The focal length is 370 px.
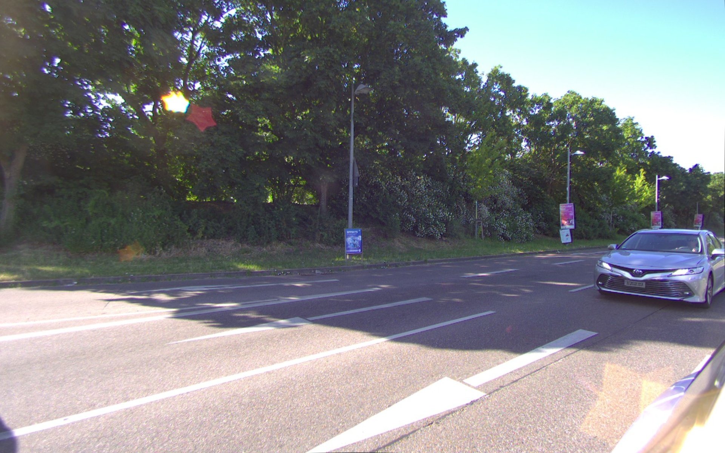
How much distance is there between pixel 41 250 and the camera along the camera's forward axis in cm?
1074

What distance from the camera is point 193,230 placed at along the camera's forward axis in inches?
540

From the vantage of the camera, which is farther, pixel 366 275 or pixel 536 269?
pixel 536 269

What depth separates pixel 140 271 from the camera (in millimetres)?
9817

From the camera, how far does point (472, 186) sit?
25.3 metres

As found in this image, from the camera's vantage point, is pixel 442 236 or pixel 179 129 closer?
pixel 179 129

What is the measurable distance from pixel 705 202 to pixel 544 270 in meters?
62.6

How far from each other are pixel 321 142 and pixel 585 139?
2513 cm

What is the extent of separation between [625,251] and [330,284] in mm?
6525

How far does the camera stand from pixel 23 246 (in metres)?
10.9

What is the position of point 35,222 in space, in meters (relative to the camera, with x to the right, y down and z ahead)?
(-9.87, 0.01, 11.48)

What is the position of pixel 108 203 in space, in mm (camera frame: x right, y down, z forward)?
(-8390, -614, 12635)

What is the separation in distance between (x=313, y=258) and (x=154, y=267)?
5147mm

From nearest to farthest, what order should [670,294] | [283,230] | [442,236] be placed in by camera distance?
[670,294] → [283,230] → [442,236]

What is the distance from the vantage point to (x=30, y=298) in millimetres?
7300

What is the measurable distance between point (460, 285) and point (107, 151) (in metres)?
14.9

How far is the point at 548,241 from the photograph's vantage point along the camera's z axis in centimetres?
2490

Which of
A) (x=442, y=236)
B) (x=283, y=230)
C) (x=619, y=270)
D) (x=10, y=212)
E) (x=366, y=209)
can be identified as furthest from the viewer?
(x=442, y=236)

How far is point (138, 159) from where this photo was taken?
47.0 feet

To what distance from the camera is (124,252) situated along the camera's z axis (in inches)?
465

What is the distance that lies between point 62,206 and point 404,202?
1455 cm

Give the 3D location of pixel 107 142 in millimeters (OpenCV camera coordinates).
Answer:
(-10040, -3079, 15071)

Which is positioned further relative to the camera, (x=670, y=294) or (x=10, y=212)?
(x=10, y=212)
